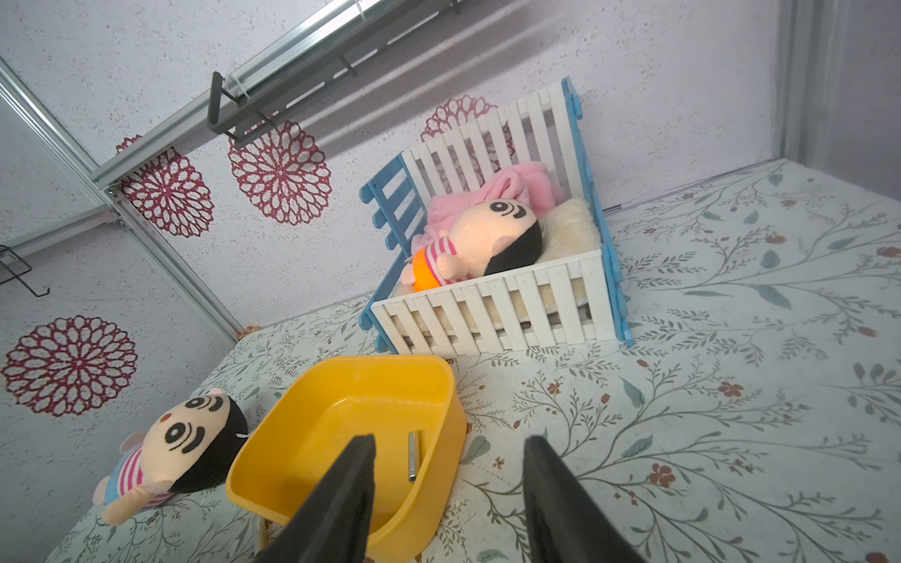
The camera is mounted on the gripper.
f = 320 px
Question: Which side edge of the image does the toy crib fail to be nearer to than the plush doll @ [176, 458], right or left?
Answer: Left

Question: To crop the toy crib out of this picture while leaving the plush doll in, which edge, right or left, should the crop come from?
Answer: Right

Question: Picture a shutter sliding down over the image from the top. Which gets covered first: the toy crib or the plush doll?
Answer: The toy crib

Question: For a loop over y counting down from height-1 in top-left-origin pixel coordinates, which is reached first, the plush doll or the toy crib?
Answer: The plush doll

